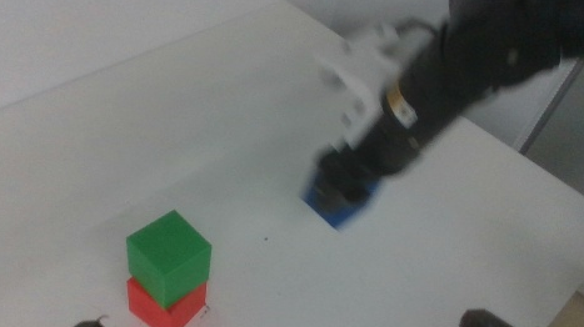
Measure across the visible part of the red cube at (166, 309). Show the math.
Physical size ≈ 6.2 cm
Opposite edges: (128, 307), (197, 312)
Apparent size = √((197 − 128)² + (312 − 307)²) = 69 px
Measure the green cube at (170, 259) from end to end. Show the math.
Physical size ≈ 6.7 cm
Opposite edges: (147, 226), (192, 290)
Apparent size = √((192 − 147)² + (290 − 226)²) = 78 px
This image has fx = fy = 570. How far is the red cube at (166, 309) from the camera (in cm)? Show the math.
Depth = focal length × physical size ÷ apparent size = 570 × 6.2 ÷ 69 = 51.2 cm
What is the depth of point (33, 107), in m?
0.70
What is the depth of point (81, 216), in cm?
60.5
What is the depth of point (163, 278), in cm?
43.5
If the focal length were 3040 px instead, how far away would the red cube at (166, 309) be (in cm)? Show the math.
Depth = focal length × physical size ÷ apparent size = 3040 × 6.2 ÷ 69 = 273.2 cm
